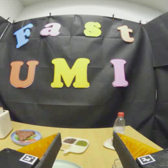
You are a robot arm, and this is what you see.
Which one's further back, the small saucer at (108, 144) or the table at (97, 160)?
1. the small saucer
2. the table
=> 1
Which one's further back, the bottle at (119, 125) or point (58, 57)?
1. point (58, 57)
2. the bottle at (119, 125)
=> 1
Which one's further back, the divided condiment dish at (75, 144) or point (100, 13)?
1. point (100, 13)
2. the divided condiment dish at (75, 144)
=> 1
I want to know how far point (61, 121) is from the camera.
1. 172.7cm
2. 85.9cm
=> 2
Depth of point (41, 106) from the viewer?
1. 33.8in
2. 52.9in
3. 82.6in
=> 1
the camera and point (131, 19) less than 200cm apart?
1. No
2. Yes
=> 2
